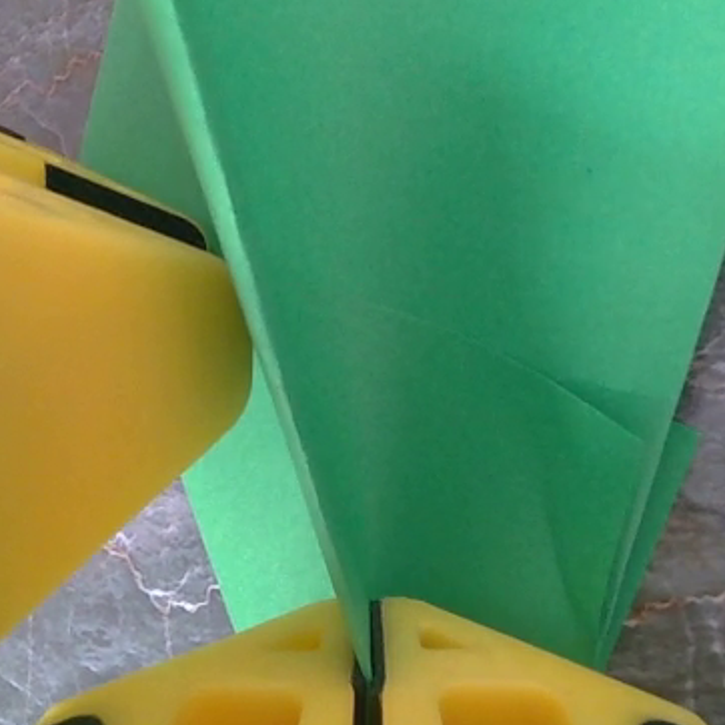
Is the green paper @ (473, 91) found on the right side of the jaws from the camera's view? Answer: yep
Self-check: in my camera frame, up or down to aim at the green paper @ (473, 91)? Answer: up
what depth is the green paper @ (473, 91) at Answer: 9.0 cm
